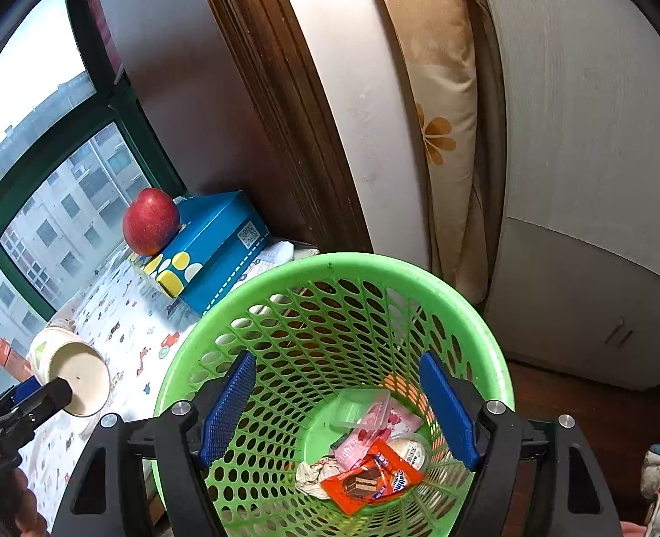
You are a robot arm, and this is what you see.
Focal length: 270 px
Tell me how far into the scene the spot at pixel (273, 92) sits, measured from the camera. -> approximately 8.7 in
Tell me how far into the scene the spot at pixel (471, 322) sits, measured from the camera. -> approximately 6.1 in
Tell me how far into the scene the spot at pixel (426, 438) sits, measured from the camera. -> approximately 11.2 in
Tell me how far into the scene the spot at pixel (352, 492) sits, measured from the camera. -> approximately 9.4 in
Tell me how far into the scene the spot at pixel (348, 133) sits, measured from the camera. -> approximately 14.1 in
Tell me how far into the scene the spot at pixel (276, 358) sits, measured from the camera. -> approximately 11.6 in
